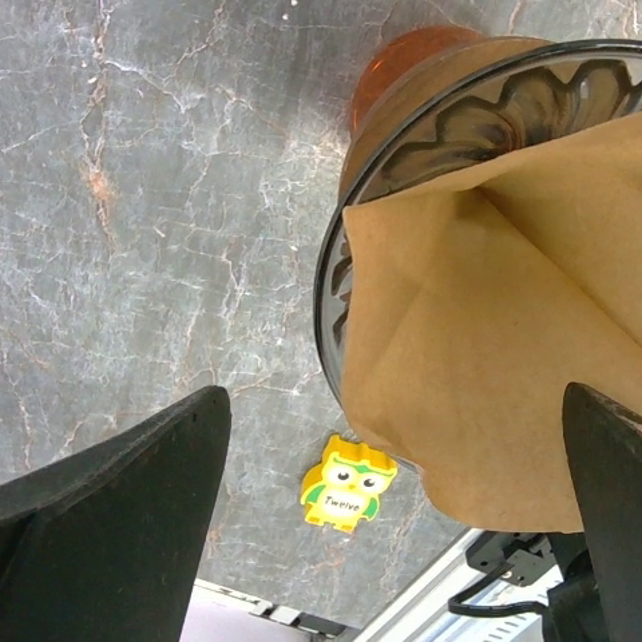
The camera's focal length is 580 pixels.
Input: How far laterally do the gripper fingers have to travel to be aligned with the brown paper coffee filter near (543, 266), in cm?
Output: Close to 4.1 centimetres right.
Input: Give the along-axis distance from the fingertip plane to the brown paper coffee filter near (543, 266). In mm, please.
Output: The brown paper coffee filter near (543, 266) is 30 millimetres ahead.
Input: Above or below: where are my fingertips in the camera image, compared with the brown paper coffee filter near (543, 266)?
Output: The fingertips appear below the brown paper coffee filter near (543, 266) in the camera image.
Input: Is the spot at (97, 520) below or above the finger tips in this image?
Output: In the image, the spot at (97, 520) is below the finger tips.
